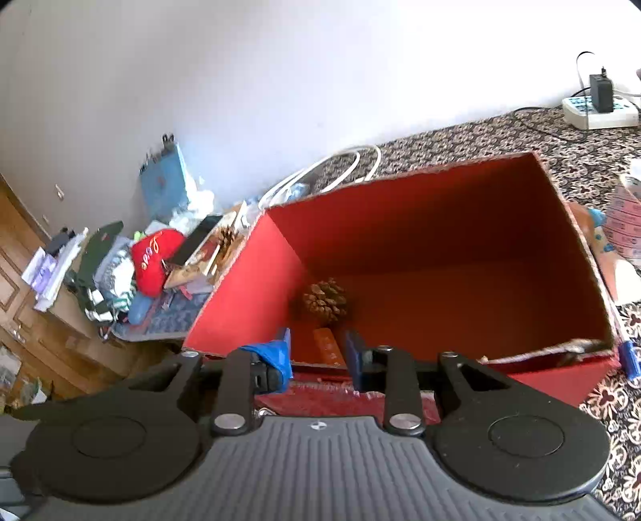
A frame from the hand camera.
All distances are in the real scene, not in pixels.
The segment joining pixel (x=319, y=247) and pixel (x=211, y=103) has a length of 57.0 centimetres.
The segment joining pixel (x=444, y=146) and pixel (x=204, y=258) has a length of 53.0 centimetres.
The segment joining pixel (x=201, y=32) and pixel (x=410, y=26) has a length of 47.2 centimetres.
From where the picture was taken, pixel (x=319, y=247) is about 34.2 centimetres away.
